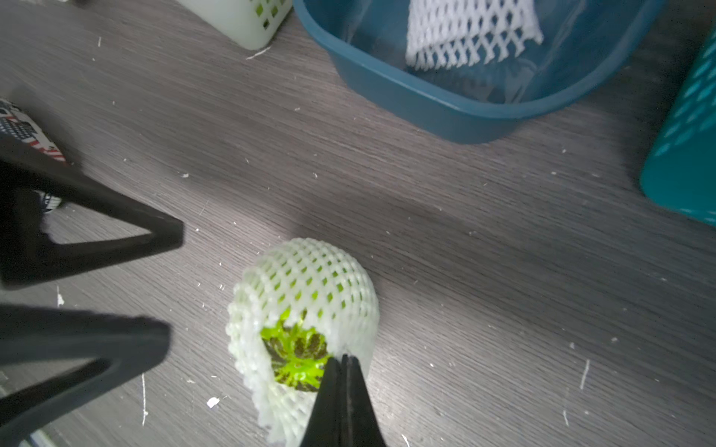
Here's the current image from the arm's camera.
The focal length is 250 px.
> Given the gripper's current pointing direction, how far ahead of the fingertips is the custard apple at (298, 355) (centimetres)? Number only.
1.0
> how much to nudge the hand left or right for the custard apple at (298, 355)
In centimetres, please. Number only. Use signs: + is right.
-2.1
